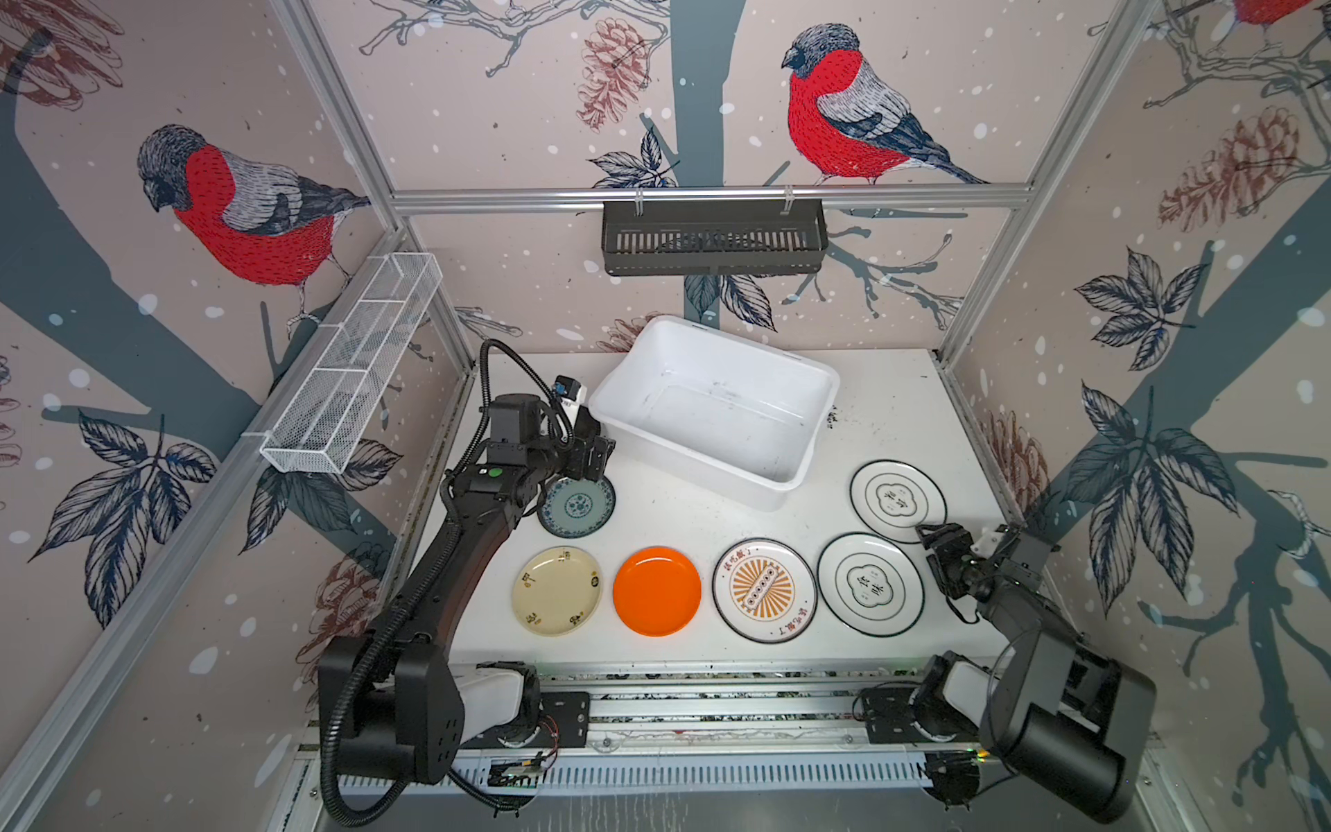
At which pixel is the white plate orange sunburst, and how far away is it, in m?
(764, 588), 0.869 m
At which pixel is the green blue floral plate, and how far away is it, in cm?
(568, 508), 97.5 cm
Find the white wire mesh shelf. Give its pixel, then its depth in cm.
(367, 326), 85.4 cm
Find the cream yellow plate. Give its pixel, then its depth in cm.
(558, 586), 87.6 cm
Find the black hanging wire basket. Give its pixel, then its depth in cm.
(692, 238), 107.1 cm
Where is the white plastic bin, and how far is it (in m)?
(734, 414), 1.128 m
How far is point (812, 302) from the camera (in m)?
1.171
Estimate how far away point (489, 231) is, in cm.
101.0
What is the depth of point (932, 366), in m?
1.215
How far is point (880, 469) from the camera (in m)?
1.004
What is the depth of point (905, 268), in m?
1.094
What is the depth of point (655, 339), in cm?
110.7
